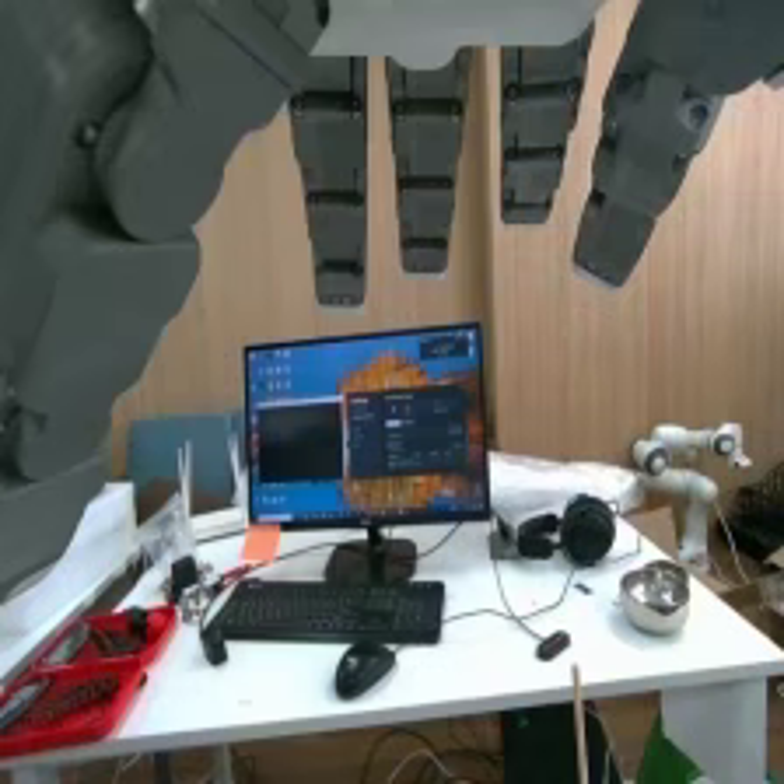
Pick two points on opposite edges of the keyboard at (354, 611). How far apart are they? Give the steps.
Real size ≈ 43.8 cm
Edges: (222, 609), (442, 613)
Size in the image = √((442 − 222)² + (613 − 609)²) = 220 px
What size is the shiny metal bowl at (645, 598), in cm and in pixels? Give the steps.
Real size ≈ 11.1 cm
Edges: (621, 598), (687, 598)
Size in the image = 687 − 621 = 66 px
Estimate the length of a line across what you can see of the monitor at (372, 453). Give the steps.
Real size ≈ 53.2 cm
Edges: (250, 460), (485, 448)
Size in the image = √((485 − 250)² + (460 − 448)²) = 235 px
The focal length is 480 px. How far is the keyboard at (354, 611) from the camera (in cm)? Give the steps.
Depth = focal length × real size ÷ size in the image = 480 × 43.8 ÷ 220 = 95.6 cm
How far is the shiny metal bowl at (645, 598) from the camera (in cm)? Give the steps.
Depth = focal length × real size ÷ size in the image = 480 × 11.1 ÷ 66 = 80.7 cm
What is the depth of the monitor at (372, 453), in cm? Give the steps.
Depth = focal length × real size ÷ size in the image = 480 × 53.2 ÷ 235 = 108.7 cm
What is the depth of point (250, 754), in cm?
171.5
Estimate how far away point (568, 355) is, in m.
2.529
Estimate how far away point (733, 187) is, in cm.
274.4
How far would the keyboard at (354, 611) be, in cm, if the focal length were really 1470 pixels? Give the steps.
Depth = focal length × real size ÷ size in the image = 1470 × 43.8 ÷ 220 = 292.7 cm
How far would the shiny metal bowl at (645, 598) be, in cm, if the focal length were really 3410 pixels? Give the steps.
Depth = focal length × real size ÷ size in the image = 3410 × 11.1 ÷ 66 = 573.5 cm
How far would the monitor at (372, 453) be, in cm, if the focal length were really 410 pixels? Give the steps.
Depth = focal length × real size ÷ size in the image = 410 × 53.2 ÷ 235 = 92.8 cm
